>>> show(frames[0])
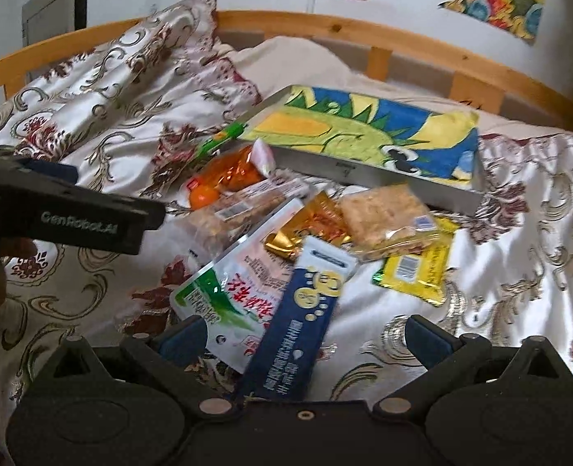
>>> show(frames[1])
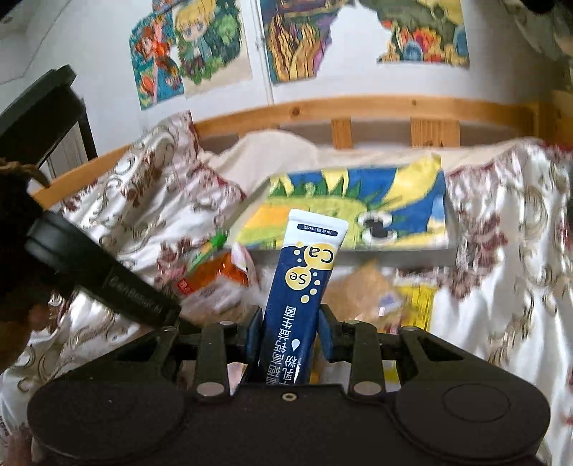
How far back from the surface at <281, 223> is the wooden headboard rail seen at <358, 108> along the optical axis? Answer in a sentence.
With the surface at <281, 223> set to zero depth, the wooden headboard rail seen at <358, 108> sits at 7 cm.
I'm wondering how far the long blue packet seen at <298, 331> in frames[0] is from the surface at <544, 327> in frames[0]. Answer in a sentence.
Going straight from the surface at <544, 327> in frames[0] to the long blue packet seen at <298, 331> in frames[0] covers 23 cm.
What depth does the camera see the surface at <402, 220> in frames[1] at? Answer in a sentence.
The depth at the surface at <402, 220> in frames[1] is 38 cm.
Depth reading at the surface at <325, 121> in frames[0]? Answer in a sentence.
Measured from the camera, the surface at <325, 121> in frames[0] is 50 cm away.
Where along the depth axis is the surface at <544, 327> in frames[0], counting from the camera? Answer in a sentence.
The distance from the camera to the surface at <544, 327> in frames[0] is 20 cm.
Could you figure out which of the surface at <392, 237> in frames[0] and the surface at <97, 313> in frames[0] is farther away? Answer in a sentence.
Between the surface at <392, 237> in frames[0] and the surface at <97, 313> in frames[0], the greater distance from the camera belongs to the surface at <392, 237> in frames[0].
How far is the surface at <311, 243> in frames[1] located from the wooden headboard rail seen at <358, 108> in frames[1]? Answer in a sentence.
Going straight from the surface at <311, 243> in frames[1] to the wooden headboard rail seen at <358, 108> in frames[1] covers 51 cm.
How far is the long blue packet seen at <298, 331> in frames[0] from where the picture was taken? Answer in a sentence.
Relative to the camera, the long blue packet seen at <298, 331> in frames[0] sits at a depth of 19 cm.
